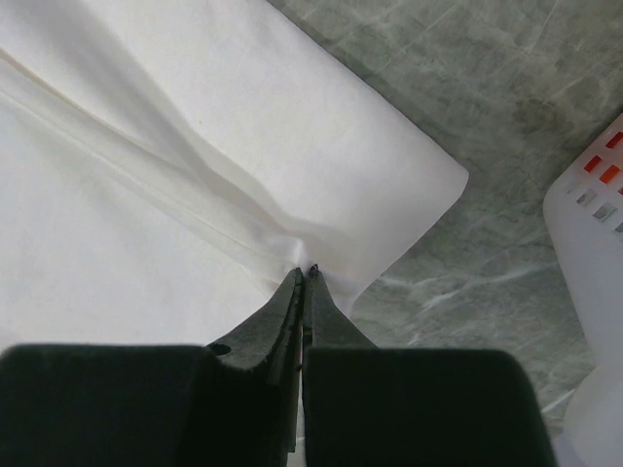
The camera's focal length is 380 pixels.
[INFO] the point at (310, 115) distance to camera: 15.6 centimeters.
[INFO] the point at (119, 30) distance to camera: 13.8 centimeters.
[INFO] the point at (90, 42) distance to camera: 14.0 centimeters.
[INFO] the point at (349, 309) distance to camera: 21.4 centimeters.
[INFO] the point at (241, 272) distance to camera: 19.8 centimeters.
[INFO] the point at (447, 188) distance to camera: 17.4 centimeters.
